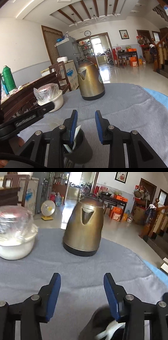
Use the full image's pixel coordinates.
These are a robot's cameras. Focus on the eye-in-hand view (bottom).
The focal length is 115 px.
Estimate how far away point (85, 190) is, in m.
3.94
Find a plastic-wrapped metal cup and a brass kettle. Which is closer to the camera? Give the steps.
Plastic-wrapped metal cup: at (10, 234), depth ≈ 27.8 cm
Brass kettle: at (84, 227), depth ≈ 41.0 cm
Comparison: 27.8 < 41.0
Closer: plastic-wrapped metal cup
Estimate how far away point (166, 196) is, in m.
3.61
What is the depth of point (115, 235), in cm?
237.3
